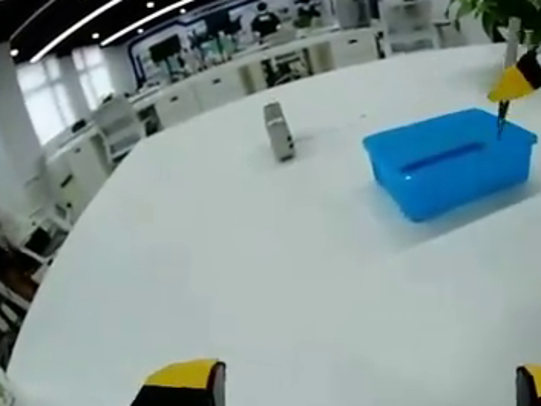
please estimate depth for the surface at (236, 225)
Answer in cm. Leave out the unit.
39.5

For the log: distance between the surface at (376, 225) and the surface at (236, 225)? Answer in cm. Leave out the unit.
17.1

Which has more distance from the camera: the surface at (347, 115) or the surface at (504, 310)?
surface at (347, 115)

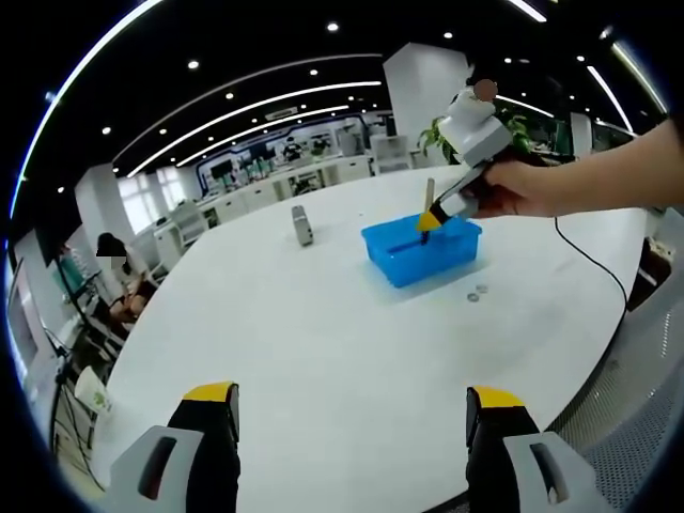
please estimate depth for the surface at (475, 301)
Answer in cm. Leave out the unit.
25.8

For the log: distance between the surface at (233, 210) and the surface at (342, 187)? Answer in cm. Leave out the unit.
192.8

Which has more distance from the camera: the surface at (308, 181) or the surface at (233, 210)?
surface at (308, 181)

